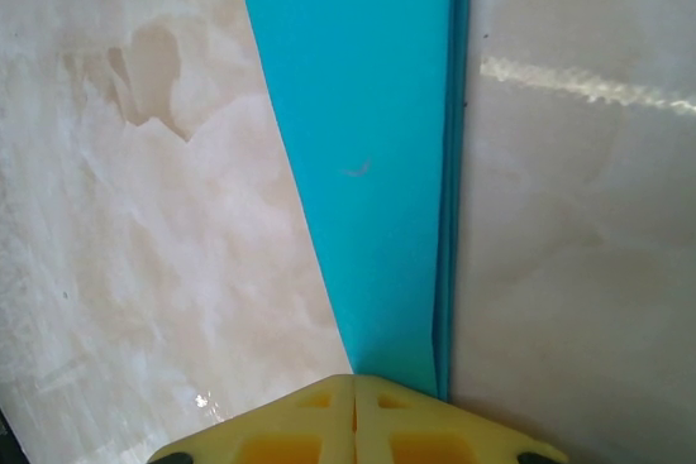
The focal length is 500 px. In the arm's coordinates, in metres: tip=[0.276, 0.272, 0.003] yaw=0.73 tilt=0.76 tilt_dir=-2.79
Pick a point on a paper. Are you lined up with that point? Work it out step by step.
Paper: at (358, 133)
Where the gripper would land, going straight down: (361, 400)
Offset right in the image: about 0.003 m
Offset up in the image: about 0.050 m
Image right, in the arm's axes = (cos(yaw), sin(yaw)) = (cos(0.73), sin(0.73)) = (0.745, 0.667)
Image up, in the arm's axes = (-sin(yaw), cos(yaw)) = (-0.667, 0.745)
Move = offset right * image right + offset up * image up = 0.003 * (0.745, 0.667) + 0.050 * (-0.667, 0.745) = (-0.031, 0.039) m
Target = tip + move = (0.276, 0.272) + (-0.031, 0.039) = (0.245, 0.311) m
Distance to move = sqrt((-0.031)^2 + 0.039^2) = 0.050 m
Lined up (within 0.02 m)? 0.050 >= 0.02, so no
